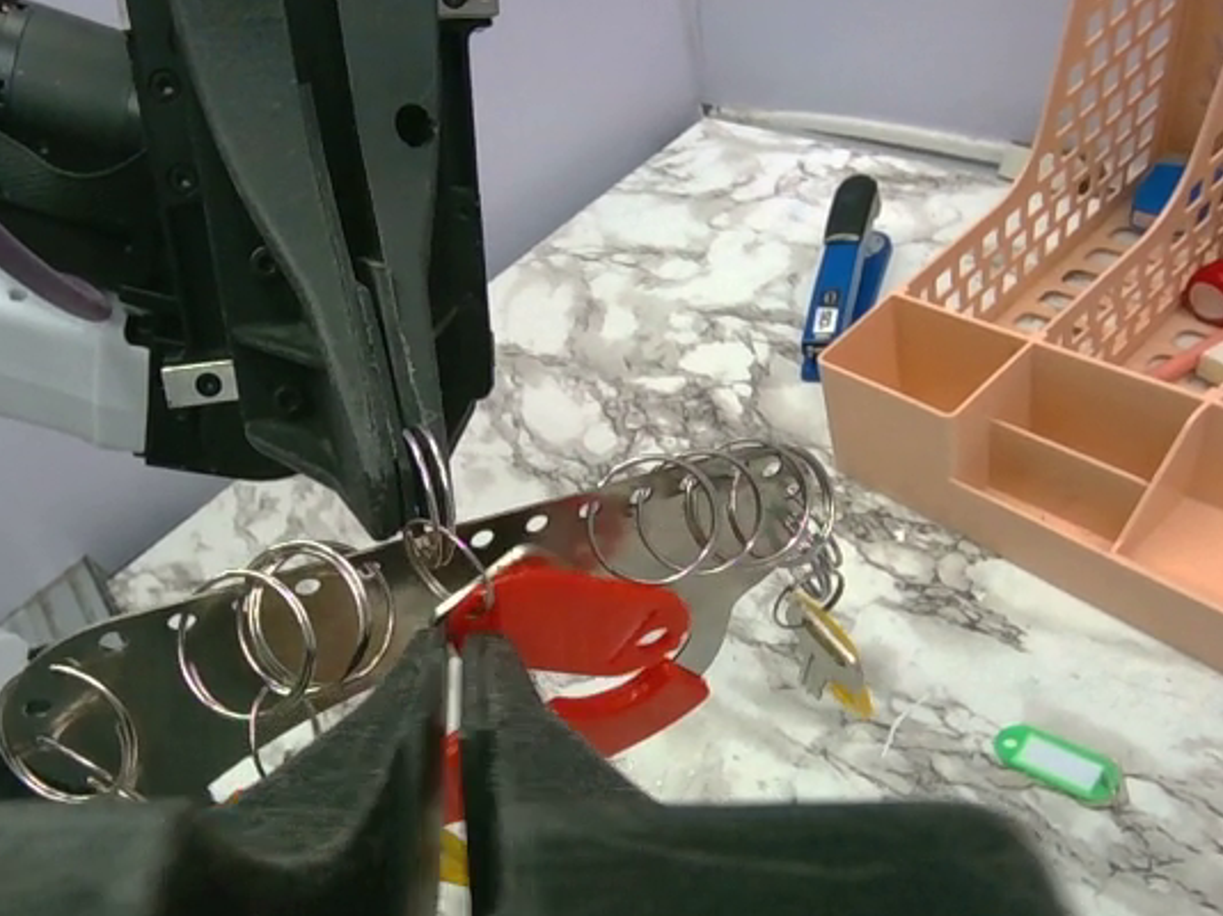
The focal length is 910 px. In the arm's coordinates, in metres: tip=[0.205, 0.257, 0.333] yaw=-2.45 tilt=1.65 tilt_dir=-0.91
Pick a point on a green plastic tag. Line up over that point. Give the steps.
Green plastic tag: at (1040, 756)
Where the gripper would land: (457, 643)
Error right in the picture ~ 0.154 m
Error up in the picture ~ 0.112 m, ignoring height (the point only appears below the landing spot because of the viewpoint)
Picture right, in the arm's axes = (cos(yaw), sin(yaw)) = (cos(-2.45), sin(-2.45)) = (-0.770, -0.638)
Picture up, in the arm's axes = (-sin(yaw), cos(yaw)) = (0.638, -0.770)
Move = error right * picture right + error up * picture up = 0.154 * (-0.770, -0.638) + 0.112 * (0.638, -0.770) = (-0.047, -0.184) m
New position = tip + move = (0.205, 0.257) + (-0.047, -0.184) = (0.158, 0.073) m
Distance to move = sqrt((-0.047)**2 + (-0.184)**2) = 0.190 m
Already lined up (within 0.02 m)? 0.190 >= 0.02, so no
